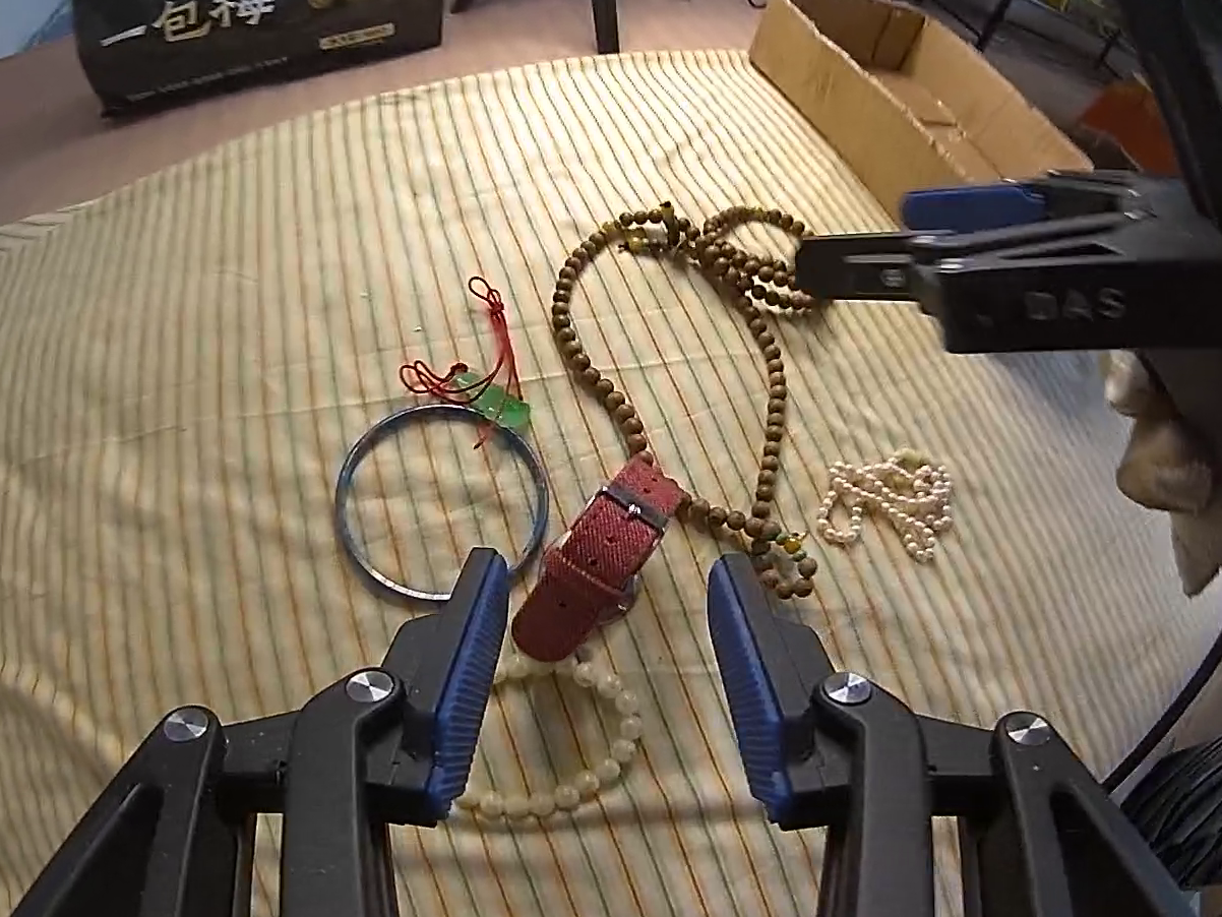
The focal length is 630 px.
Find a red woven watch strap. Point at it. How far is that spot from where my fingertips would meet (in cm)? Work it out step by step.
Where the fingertips would meet: pixel (600, 573), depth ≈ 13.1 cm
Red woven watch strap: pixel (600, 556), depth ≈ 15.0 cm
Ahead = object depth − fingertip depth = 15.0 − 13.1 = 1.9 cm
Right of the fingertips ≈ 0.0 cm
Down from the fingertips ≈ 0.1 cm
Straight-line distance = √(ahead² + right² + down²) = √(1.9² + 0.0² + 0.1²) = 1.9 cm
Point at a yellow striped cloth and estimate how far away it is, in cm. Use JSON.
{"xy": [90, 400], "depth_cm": 19.2}
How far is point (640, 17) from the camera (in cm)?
41.2
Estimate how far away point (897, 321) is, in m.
0.279
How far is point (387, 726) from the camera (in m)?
0.069
